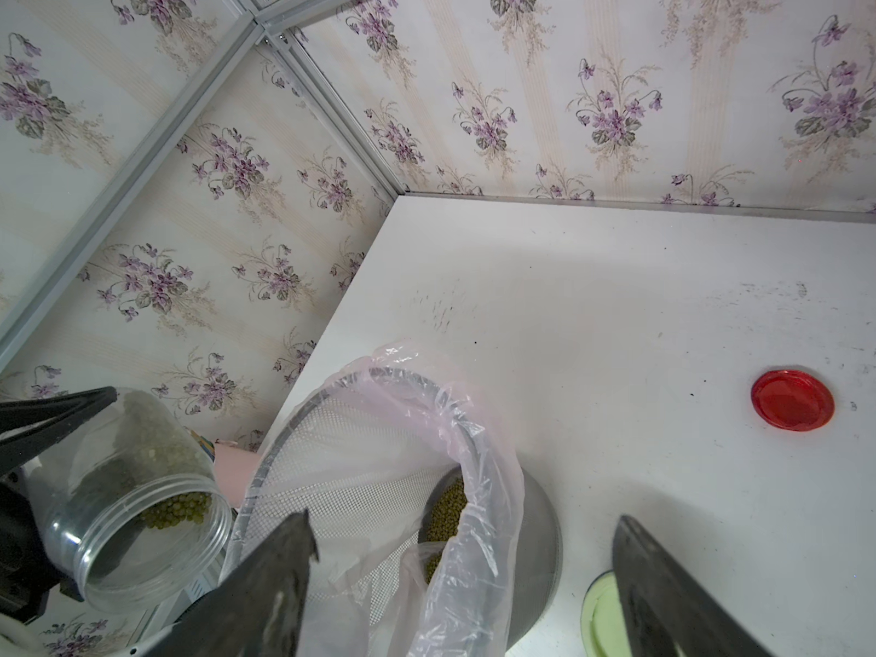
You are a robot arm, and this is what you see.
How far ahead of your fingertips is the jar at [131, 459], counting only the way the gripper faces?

3.4 inches.

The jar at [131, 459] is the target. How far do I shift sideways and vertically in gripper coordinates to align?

7.1 inches to the left, then 2.5 inches down.

